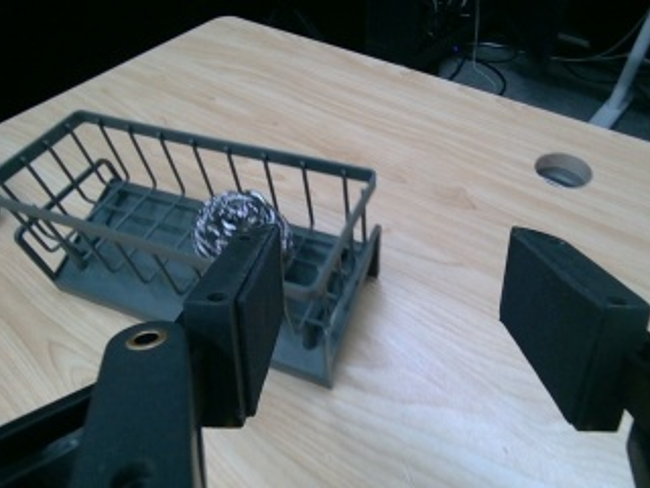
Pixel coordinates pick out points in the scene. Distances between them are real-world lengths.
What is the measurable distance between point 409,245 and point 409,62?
1.395 meters

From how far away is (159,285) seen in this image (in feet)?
1.050

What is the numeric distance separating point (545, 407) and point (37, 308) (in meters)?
0.361

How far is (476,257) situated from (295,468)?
0.634ft

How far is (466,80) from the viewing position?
5.420 ft

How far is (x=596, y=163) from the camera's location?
1.260 feet

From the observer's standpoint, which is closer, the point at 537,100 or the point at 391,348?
the point at 391,348

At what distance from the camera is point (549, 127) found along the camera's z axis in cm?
42.5

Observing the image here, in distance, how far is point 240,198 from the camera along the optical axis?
24.5 cm

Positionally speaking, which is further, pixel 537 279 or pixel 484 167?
pixel 484 167

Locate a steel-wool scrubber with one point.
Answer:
[236, 218]

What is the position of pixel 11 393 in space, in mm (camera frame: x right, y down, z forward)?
(-204, 97, 301)

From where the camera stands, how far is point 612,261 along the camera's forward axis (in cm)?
31.3

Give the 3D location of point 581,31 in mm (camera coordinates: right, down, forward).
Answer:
(1051, -869, 1720)

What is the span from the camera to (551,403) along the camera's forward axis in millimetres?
252

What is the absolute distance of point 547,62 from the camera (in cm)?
144.0

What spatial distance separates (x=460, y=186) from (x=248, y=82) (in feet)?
0.981

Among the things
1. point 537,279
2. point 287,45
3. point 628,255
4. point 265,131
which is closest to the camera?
point 537,279
